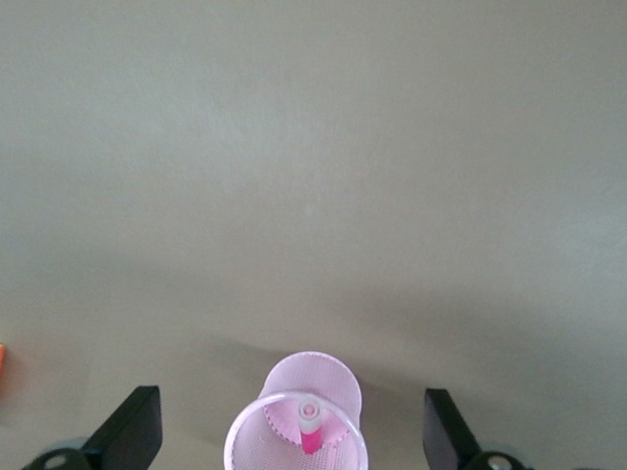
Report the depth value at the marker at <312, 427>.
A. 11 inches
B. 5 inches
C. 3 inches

A

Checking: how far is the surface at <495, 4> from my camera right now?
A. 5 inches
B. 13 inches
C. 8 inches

B

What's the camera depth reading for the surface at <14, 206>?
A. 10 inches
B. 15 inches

B

